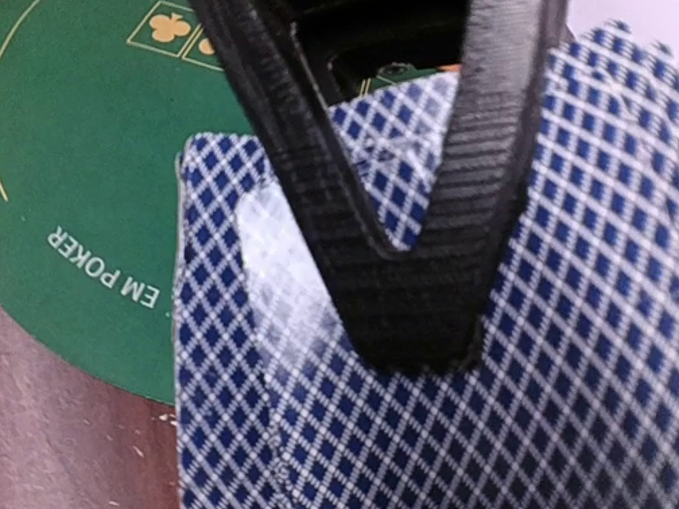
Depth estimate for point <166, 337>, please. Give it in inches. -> 8.5in, roughly.
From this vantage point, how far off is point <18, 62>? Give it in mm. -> Around 245mm.
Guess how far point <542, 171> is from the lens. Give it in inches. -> Roughly 2.5in from the viewpoint.
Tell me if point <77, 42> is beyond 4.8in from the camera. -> Yep.
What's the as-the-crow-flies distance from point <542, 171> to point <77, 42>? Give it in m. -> 0.330m or so.
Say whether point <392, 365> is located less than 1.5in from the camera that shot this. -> Nope.
